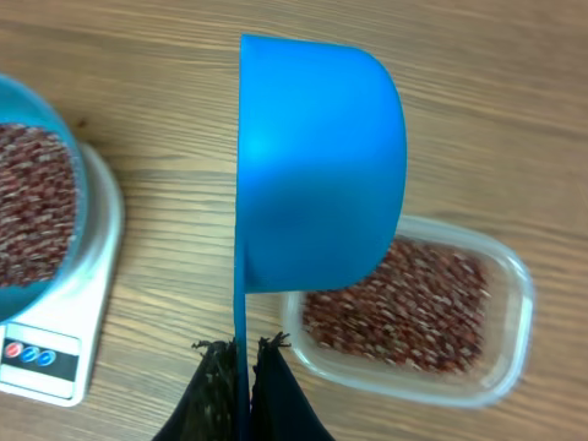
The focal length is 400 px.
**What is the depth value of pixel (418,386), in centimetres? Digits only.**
27.4

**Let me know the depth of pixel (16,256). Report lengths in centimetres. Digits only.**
27.7

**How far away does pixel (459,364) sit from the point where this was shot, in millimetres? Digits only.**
296

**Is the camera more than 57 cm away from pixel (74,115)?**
Nope.

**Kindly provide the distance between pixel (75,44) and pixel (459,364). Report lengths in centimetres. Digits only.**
40.9

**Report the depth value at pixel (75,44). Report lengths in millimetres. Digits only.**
334

